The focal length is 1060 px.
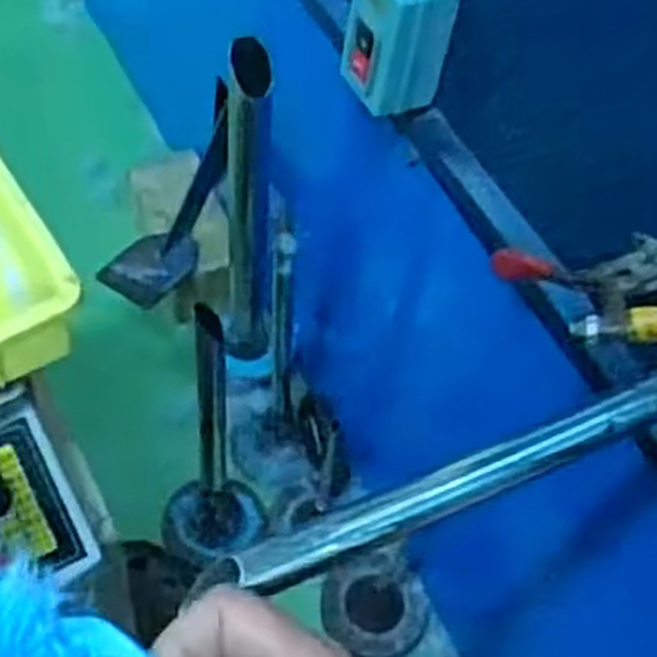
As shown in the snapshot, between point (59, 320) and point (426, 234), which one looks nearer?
point (59, 320)

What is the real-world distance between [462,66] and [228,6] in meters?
0.68

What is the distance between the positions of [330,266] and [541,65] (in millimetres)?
467

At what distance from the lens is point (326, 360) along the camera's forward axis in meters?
1.15

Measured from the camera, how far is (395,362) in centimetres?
111.2

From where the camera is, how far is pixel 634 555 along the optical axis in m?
0.91

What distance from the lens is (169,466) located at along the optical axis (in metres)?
1.26

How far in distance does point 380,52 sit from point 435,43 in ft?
0.14

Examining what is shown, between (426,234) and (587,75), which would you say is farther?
(426,234)

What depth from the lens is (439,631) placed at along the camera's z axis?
40.44 inches

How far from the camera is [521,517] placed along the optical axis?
0.97 m

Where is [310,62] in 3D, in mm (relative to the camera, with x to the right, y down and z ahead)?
(-18, -269, 1068)

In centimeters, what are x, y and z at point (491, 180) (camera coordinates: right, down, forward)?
(11.3, -10.4, 74.8)

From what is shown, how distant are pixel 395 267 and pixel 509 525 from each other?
0.932 feet

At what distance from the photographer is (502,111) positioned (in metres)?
0.73

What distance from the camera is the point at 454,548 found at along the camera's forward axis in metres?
1.01

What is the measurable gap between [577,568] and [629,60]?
0.48m

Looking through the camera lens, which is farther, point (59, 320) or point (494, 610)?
point (494, 610)

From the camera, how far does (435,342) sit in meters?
1.08

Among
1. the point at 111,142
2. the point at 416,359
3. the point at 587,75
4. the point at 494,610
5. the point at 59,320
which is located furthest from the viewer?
the point at 111,142

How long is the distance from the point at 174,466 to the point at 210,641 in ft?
3.03

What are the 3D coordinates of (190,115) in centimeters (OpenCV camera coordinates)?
(-18.4, -28.4, 140.1)

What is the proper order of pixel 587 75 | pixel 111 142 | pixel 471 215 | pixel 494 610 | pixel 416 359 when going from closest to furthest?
pixel 587 75
pixel 471 215
pixel 494 610
pixel 416 359
pixel 111 142
